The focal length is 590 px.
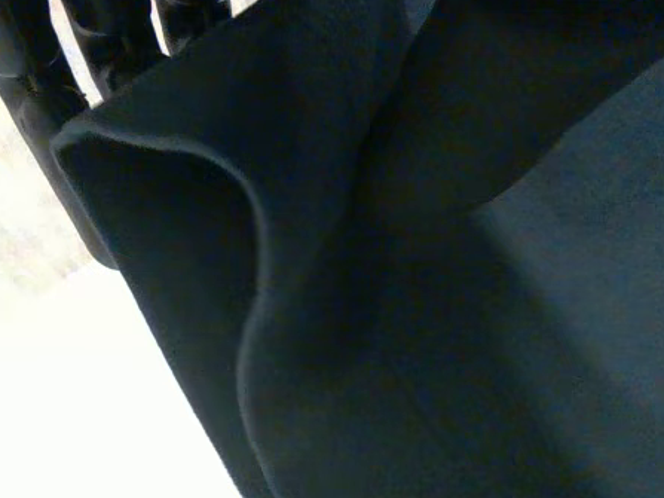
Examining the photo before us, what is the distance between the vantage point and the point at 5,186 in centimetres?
59.8

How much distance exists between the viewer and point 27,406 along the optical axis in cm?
49.1

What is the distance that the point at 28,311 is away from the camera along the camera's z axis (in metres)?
0.640

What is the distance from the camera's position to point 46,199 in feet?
2.040

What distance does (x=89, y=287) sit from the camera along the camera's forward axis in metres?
0.623

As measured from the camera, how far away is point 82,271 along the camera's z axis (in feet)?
2.177
